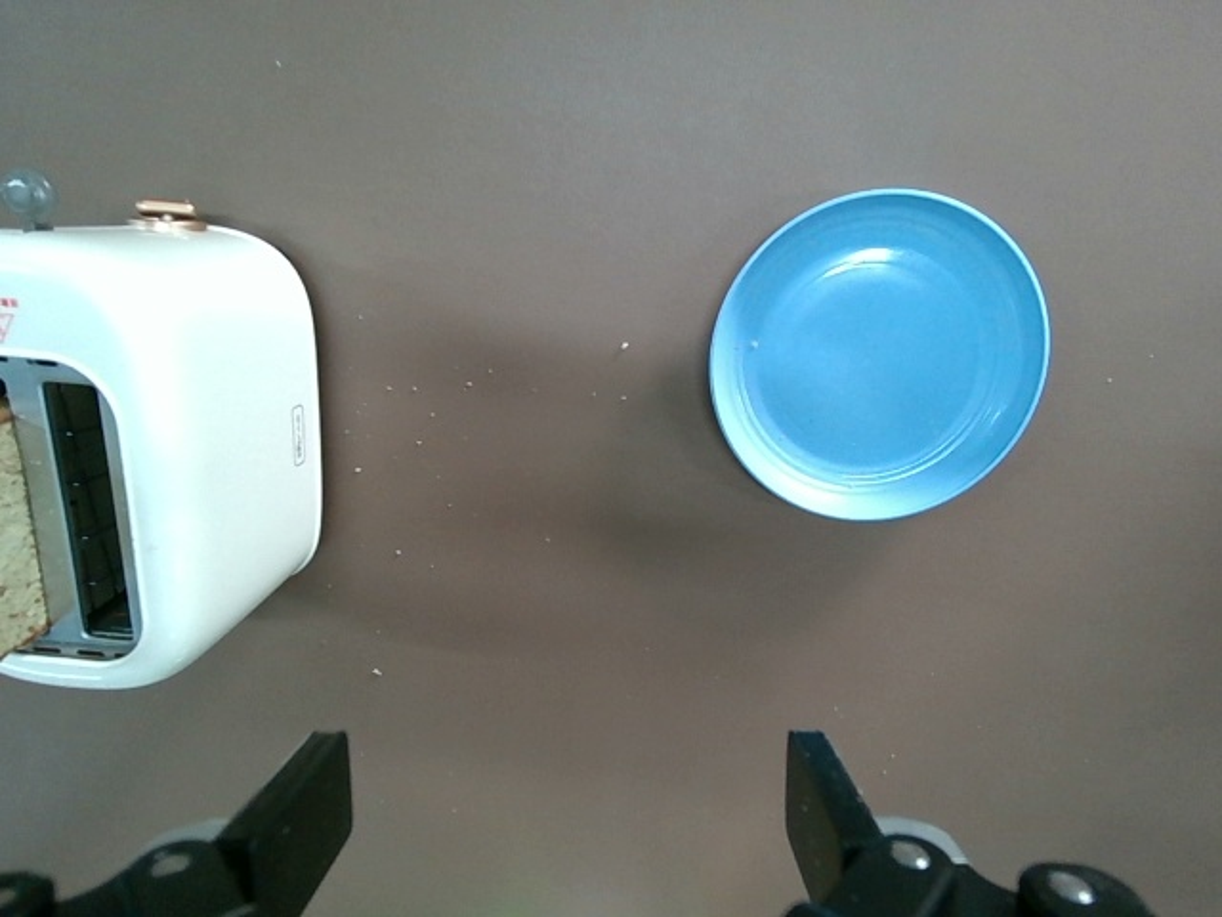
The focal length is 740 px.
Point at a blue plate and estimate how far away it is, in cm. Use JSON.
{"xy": [877, 352], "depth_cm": 45.4}
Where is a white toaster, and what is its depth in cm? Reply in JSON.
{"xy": [193, 440], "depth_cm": 34.5}
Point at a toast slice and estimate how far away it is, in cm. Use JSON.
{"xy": [21, 543], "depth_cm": 34.3}
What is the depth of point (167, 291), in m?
0.334
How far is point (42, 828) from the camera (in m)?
0.610
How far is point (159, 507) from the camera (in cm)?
33.8
